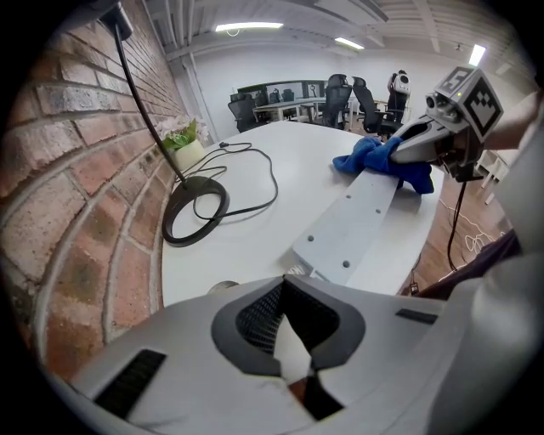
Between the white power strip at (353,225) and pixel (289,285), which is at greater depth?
The more distant is the white power strip at (353,225).
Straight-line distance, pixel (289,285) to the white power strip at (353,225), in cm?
About 8.0 centimeters, straight-line.
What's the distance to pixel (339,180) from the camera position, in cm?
It's 21.3 centimeters away.
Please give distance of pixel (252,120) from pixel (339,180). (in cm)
The distance is about 300.9 centimeters.
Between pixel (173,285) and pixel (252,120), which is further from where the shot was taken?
Pixel (252,120) lies farther out.
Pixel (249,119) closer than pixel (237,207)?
No
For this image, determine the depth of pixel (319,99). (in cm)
Estimated at 223.5 centimeters.
